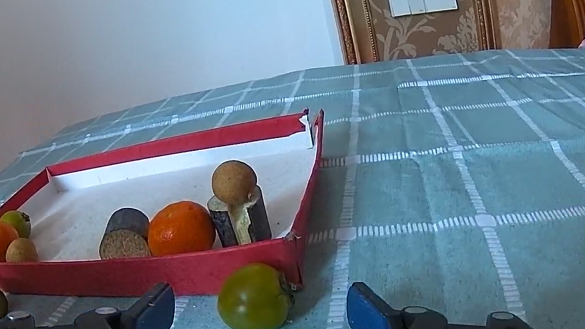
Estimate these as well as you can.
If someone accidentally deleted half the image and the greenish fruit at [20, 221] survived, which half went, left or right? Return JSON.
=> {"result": "right"}
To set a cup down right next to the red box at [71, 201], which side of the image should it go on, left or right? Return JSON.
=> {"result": "left"}
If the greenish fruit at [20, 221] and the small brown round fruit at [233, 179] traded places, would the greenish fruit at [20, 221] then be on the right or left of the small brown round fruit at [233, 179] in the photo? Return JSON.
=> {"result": "right"}
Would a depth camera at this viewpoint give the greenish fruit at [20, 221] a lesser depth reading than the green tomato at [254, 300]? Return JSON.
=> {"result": "no"}
